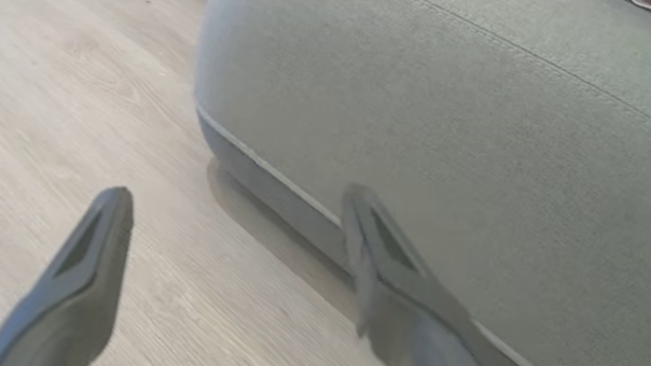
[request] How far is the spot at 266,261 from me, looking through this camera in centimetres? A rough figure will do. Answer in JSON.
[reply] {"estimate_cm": 64}
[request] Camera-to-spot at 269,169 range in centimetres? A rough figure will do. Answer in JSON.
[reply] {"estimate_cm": 58}
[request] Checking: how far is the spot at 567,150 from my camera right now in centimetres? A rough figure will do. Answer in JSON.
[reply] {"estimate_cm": 42}
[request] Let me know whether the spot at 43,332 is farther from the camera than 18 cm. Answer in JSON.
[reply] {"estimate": false}
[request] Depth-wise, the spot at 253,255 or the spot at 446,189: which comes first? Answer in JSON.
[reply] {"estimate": "spot at 446,189"}
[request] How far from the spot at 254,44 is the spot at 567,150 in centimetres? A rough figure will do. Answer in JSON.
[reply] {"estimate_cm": 30}
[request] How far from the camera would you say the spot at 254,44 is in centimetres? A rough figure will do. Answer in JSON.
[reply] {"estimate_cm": 53}
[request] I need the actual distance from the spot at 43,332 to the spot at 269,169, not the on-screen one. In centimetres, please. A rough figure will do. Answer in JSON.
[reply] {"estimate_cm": 51}
